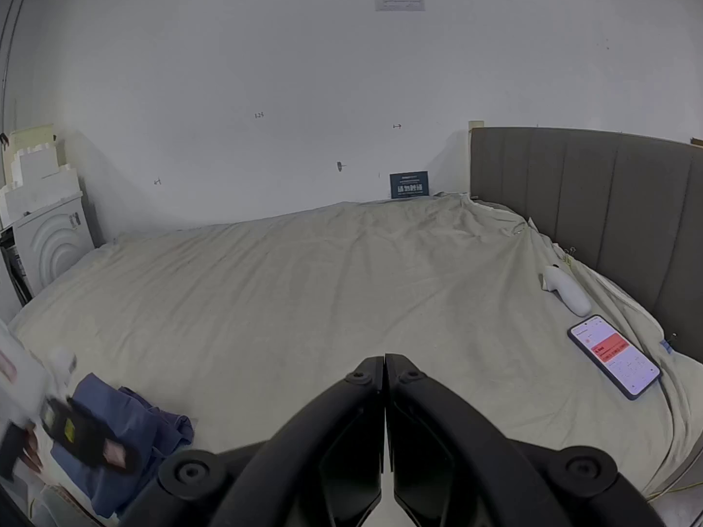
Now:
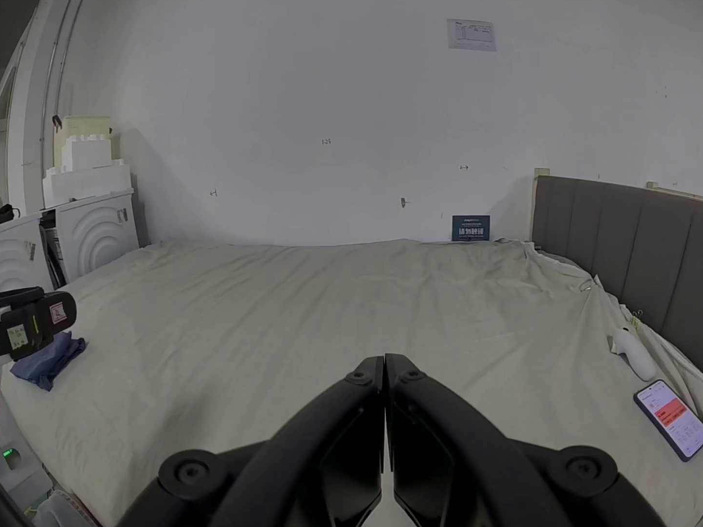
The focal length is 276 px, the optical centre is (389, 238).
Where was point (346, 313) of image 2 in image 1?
[281, 275]
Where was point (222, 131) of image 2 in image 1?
[159, 119]
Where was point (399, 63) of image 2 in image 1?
[326, 31]
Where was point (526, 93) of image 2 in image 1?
[457, 49]
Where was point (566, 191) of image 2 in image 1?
[496, 140]
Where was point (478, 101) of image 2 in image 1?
[408, 60]
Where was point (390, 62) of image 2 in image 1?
[317, 30]
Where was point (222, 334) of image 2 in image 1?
[170, 311]
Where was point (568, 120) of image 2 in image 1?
[502, 72]
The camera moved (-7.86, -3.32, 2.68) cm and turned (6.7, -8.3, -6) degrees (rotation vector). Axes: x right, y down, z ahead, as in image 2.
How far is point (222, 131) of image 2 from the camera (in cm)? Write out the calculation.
Match in image 1: (159, 119)
Lens distortion: too large to triangulate
Estimated depth ≈ 115.3 cm
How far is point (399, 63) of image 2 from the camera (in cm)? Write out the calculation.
Match in image 1: (326, 31)
Lens distortion: too large to triangulate
Estimated depth ≈ 105.1 cm
